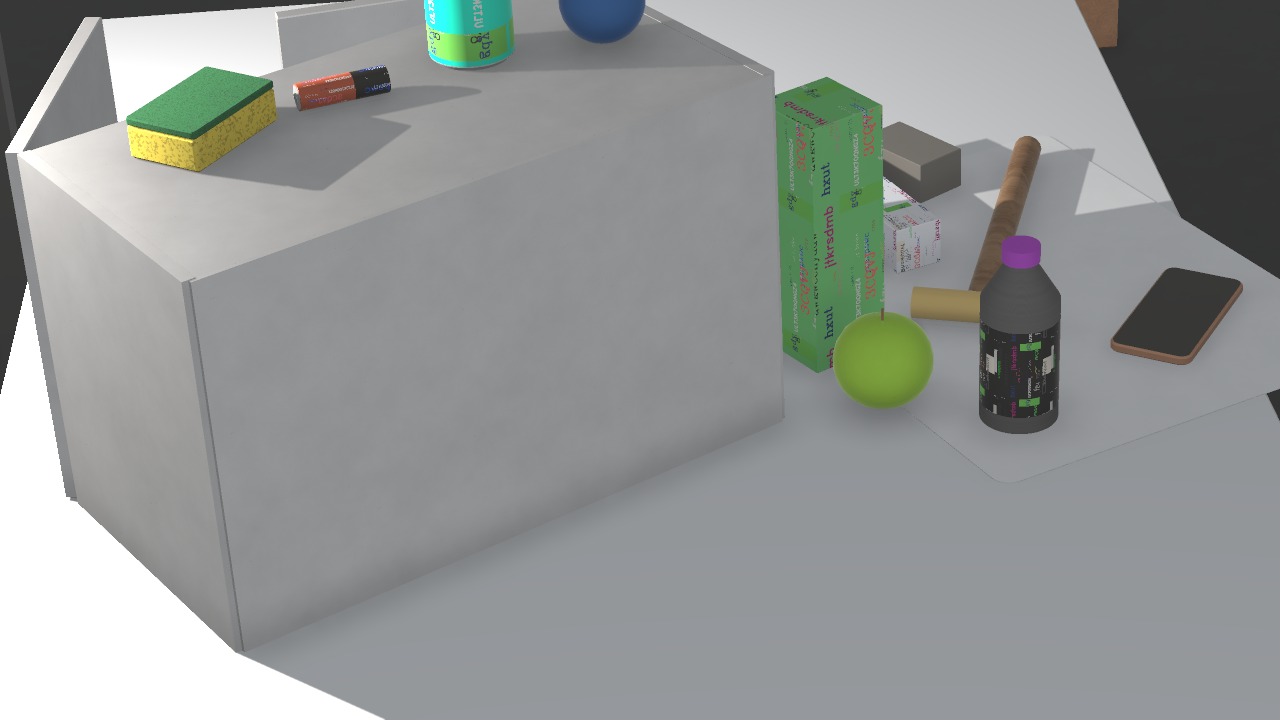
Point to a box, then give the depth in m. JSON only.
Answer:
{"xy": [919, 162], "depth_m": 2.651}

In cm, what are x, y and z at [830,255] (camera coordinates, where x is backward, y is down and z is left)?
(-236.9, -8.4, -15.3)

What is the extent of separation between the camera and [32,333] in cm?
254.2

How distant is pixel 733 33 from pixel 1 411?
92.8 cm

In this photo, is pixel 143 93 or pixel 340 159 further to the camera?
pixel 143 93

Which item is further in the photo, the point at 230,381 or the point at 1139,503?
the point at 1139,503

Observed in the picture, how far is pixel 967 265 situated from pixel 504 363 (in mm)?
561

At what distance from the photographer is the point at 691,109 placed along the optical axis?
216.9 centimetres

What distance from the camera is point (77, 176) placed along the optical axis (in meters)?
2.114

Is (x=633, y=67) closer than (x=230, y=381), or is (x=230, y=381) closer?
(x=230, y=381)

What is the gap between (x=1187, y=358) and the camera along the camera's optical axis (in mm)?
2393

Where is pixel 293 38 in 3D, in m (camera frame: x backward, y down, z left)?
(-2.352, -0.256, 0.276)

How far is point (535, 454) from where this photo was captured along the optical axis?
7.256 feet

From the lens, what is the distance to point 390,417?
6.937ft

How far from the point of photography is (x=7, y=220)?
341.3 centimetres

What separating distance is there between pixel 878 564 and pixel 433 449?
0.338 metres

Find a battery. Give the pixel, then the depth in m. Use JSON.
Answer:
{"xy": [341, 88], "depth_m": 2.185}

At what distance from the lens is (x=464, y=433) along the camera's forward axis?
216.2 cm

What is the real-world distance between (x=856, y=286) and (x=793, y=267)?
5.5cm
